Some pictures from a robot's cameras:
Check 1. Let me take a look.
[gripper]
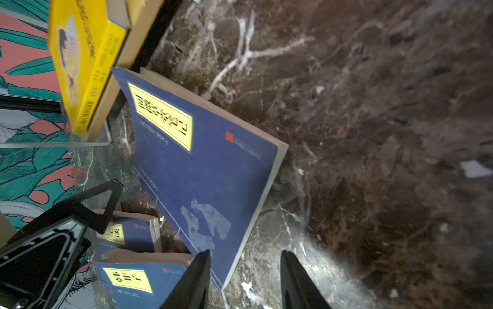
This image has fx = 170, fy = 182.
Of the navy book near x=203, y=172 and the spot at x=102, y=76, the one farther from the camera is the spot at x=102, y=76.
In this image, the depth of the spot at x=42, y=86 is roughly 54.1 cm.
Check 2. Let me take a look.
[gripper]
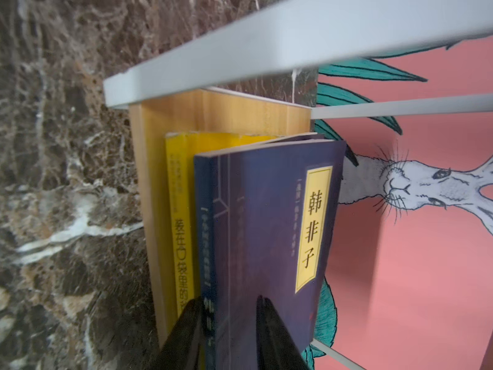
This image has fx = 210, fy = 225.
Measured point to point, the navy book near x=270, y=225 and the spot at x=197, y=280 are 4.7 cm apart.
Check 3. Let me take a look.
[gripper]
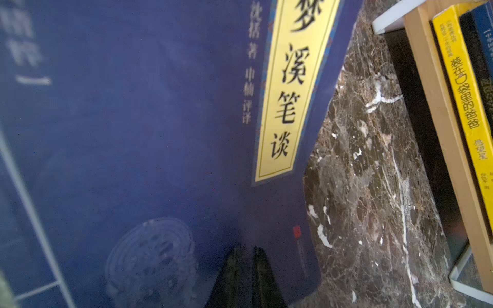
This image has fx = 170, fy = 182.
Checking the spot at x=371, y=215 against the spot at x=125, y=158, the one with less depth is the spot at x=125, y=158.
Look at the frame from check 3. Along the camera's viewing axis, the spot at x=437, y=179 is 20.9 cm out.
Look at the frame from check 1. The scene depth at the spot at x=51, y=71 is 50.5 cm.
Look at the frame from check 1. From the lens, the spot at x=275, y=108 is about 11.3 cm away.
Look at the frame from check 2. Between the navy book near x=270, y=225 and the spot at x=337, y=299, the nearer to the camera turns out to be the navy book near x=270, y=225.
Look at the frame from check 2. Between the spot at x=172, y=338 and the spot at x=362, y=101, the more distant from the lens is the spot at x=362, y=101.
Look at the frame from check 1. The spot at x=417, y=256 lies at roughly 7.8 cm from the camera.
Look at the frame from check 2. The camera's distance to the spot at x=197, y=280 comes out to 10.4 cm.
